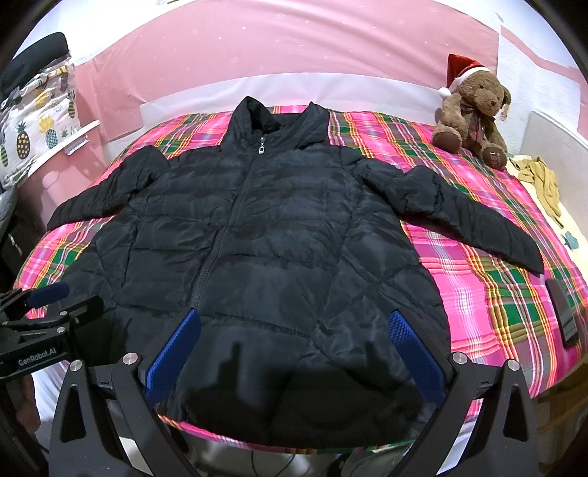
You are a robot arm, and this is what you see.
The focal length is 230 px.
Depth check: which is nearer the camera, the hem at pixel [294, 422] or the spot at pixel [191, 124]?
Answer: The hem at pixel [294, 422].
I want to know how far the spot at pixel [280, 358] is from the stand-up collar at pixel [276, 125].
Answer: 0.604 m.
Estimate the distance that separates the hem at pixel [294, 422] and the spot at pixel [449, 310].
Answer: 0.216 m.
